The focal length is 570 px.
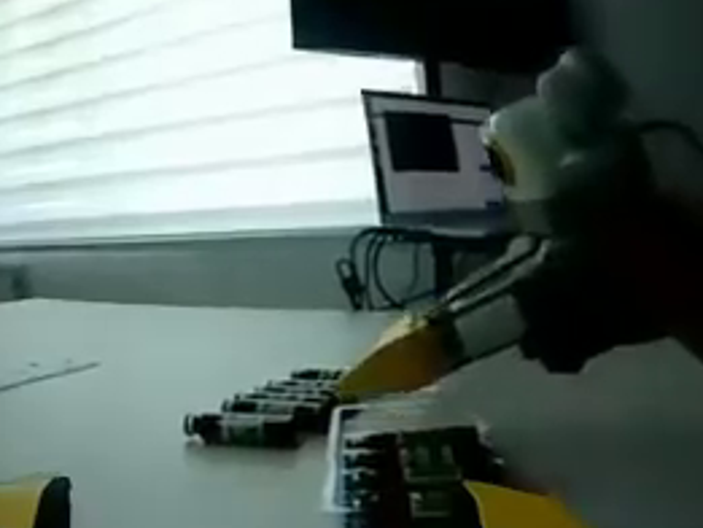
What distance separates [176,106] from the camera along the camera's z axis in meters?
1.520

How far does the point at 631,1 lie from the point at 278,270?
110.1cm

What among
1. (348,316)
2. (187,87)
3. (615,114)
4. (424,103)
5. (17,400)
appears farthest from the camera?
(187,87)

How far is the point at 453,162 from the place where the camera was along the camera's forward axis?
1.090m

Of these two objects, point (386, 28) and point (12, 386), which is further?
point (386, 28)

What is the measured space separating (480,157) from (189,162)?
0.801 m

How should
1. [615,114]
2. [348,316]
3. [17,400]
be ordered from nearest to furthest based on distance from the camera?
[615,114] → [17,400] → [348,316]

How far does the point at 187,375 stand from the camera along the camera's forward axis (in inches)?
19.72

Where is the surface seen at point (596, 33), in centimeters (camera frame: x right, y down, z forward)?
(58.8, -51.5, 116.7)

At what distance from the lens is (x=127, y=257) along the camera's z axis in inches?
61.23

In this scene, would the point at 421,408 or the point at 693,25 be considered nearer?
the point at 421,408

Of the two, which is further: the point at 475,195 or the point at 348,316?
the point at 475,195

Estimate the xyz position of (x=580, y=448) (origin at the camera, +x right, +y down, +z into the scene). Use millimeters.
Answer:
(134, 104, 298)

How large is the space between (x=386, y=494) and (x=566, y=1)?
1287 millimetres

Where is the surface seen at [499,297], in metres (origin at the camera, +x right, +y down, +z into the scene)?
(0.066, 0.015, 0.249)

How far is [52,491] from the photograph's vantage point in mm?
93

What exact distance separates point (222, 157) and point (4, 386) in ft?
3.701

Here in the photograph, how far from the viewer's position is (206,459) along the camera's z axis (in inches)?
11.95

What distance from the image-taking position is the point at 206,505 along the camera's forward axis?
244mm

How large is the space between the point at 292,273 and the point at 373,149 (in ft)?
1.706

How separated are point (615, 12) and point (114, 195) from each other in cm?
145.5

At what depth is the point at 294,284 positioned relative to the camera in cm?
141.0

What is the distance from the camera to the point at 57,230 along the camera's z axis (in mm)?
1652
